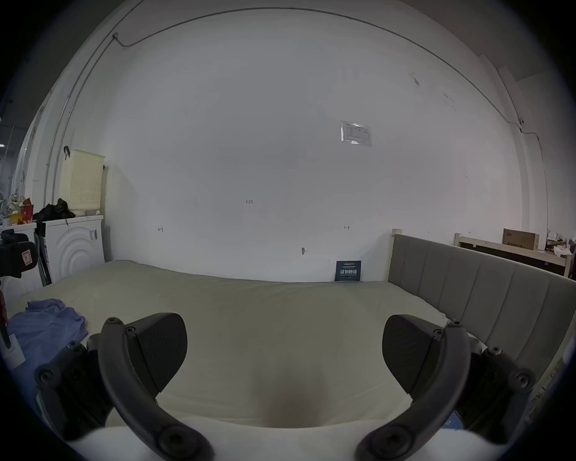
Comparing the spot at (x=431, y=236) with the spot at (x=184, y=339), the nearer to the camera is the spot at (x=184, y=339).
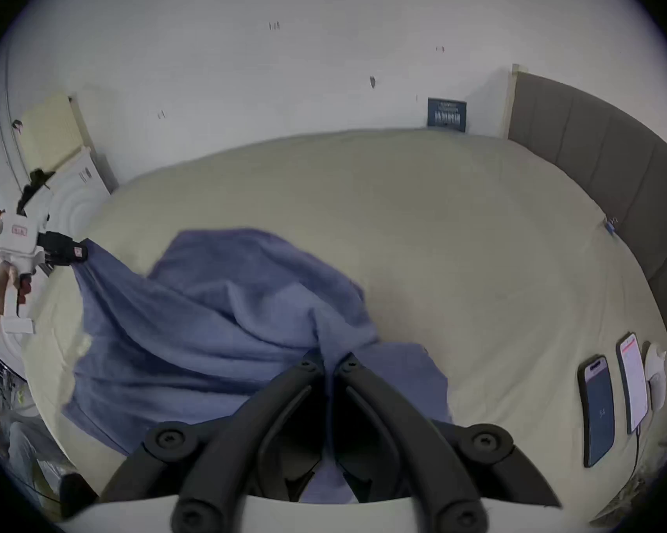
Comparing the spot at (x=208, y=211) with the spot at (x=495, y=402), the nearer to the camera is the spot at (x=495, y=402).
